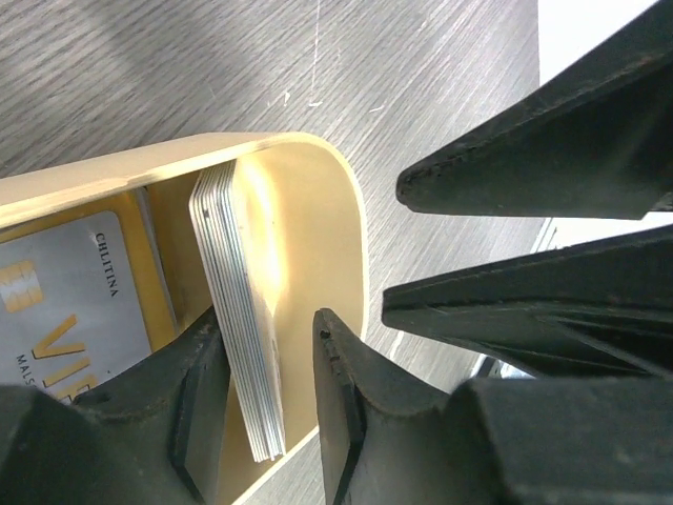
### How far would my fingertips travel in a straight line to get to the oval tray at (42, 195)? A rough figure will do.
8 centimetres

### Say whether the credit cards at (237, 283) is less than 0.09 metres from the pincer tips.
yep

